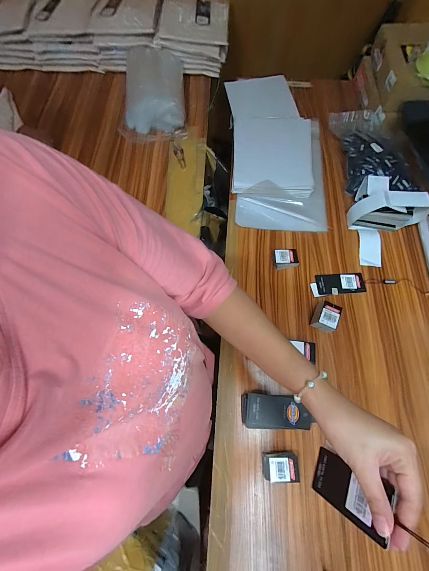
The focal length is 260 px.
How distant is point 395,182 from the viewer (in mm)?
655

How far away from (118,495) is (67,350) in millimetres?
132

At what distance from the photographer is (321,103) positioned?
89.9 centimetres

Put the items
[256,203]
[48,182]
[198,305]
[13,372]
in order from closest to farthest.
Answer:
1. [13,372]
2. [48,182]
3. [198,305]
4. [256,203]

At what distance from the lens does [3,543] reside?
16.1 cm

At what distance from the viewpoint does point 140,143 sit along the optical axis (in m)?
0.780

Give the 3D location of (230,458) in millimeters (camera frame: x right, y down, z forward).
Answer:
(29, 319, 482)

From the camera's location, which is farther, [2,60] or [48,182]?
[2,60]

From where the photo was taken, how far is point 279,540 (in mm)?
434

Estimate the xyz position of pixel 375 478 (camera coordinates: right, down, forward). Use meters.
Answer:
(0.144, 0.174, 0.235)

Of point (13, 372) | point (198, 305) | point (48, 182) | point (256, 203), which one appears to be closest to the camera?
point (13, 372)

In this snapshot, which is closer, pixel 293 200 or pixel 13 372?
pixel 13 372

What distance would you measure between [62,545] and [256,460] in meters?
0.373

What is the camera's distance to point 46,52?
2.843 feet

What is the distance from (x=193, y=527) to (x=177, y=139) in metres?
1.184

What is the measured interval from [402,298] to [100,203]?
64.6 cm

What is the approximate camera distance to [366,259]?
2.058 feet

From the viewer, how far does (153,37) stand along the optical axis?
0.806 meters

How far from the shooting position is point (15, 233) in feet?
0.578

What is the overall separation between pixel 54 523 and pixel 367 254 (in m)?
0.696

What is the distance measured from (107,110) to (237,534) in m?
1.286

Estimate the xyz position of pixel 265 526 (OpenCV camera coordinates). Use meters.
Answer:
(0.086, 0.408, 0.442)

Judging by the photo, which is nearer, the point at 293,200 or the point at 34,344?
the point at 34,344
